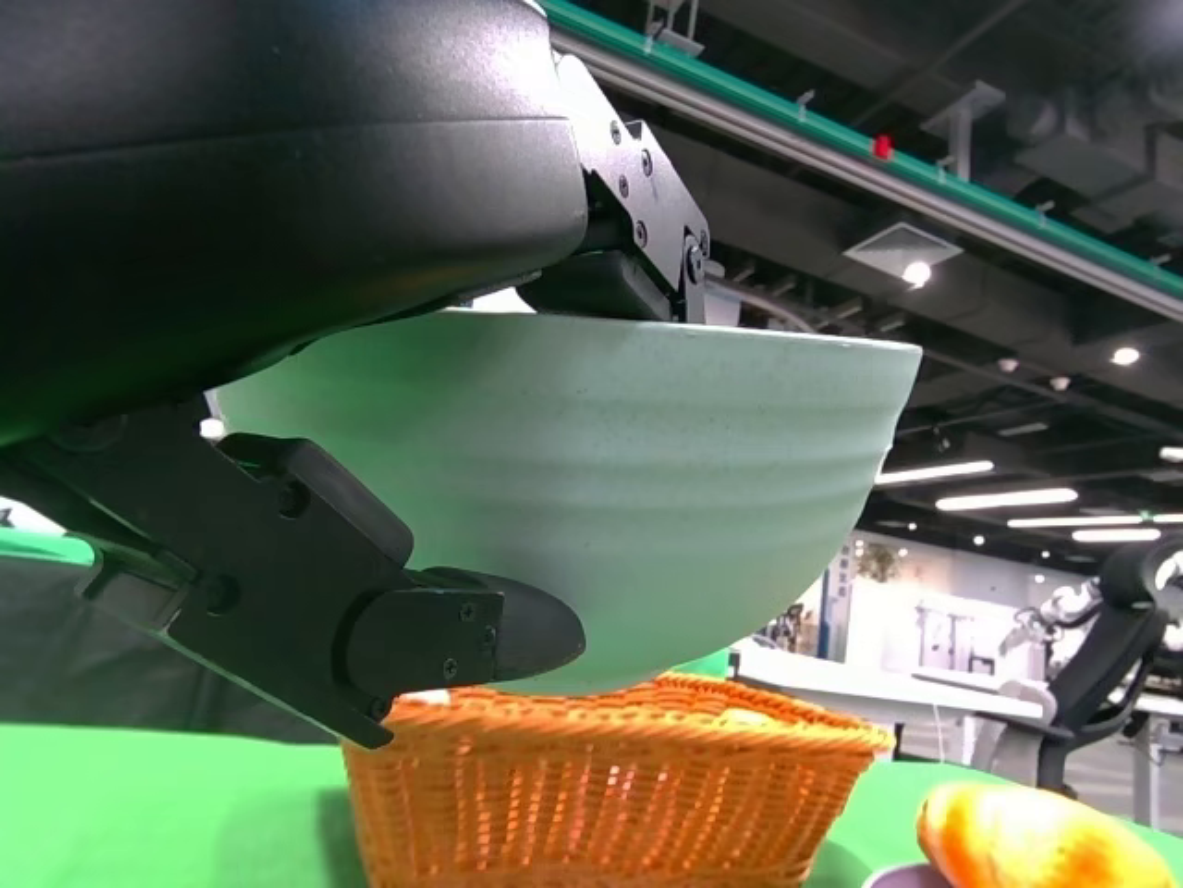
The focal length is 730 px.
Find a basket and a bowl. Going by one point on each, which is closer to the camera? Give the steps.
Basket: at (610, 787), depth ≈ 32.3 cm
Bowl: at (610, 502), depth ≈ 11.6 cm
Compare the depths: 11.6 < 32.3
Closer to the camera: bowl
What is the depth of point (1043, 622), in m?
2.29
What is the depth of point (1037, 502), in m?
6.63
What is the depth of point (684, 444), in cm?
11.5
